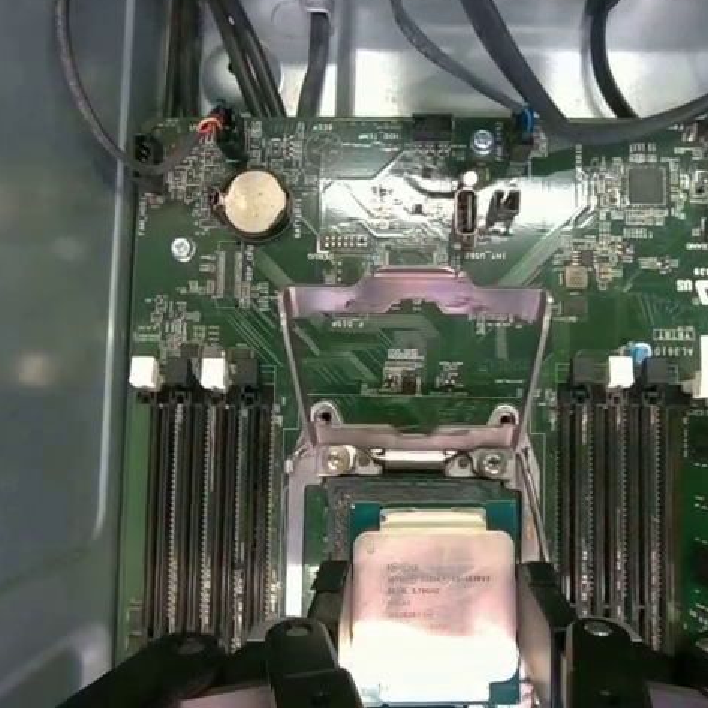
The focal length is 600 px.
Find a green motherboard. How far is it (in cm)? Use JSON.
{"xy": [663, 297], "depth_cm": 18.3}
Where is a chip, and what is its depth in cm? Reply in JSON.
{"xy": [647, 180], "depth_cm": 18.6}
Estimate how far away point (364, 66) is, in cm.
20.7
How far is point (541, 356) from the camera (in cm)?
18.3
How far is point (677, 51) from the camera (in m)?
0.203
